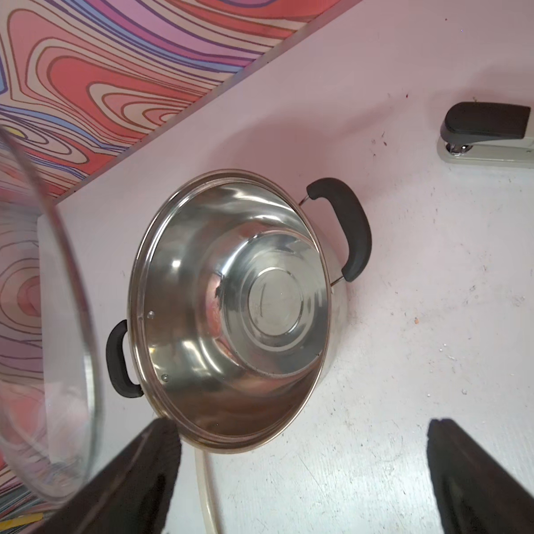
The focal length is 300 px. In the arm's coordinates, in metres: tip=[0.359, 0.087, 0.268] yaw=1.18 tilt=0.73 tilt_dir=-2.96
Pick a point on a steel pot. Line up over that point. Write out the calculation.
Steel pot: at (235, 321)
Spot straight below the gripper: (412, 346)
Error right in the image ≈ -0.243 m
Error up in the image ≈ 0.020 m
Image right, in the arm's axes = (cos(yaw), sin(yaw)) = (cos(1.18), sin(1.18)) = (0.381, 0.925)
Image up, in the arm's axes = (-sin(yaw), cos(yaw)) = (-0.925, 0.381)
Move = error right × image right + error up × image up = -0.243 × (0.381, 0.925) + 0.020 × (-0.925, 0.381) = (-0.111, -0.217) m
Goal = tip + move = (0.359, 0.087) + (-0.111, -0.217) = (0.248, -0.130) m
Length of the move = √((-0.111)² + (-0.217)²) = 0.244 m
Lined up to begin with (within 0.02 m)? 0.244 ≥ 0.02, so no
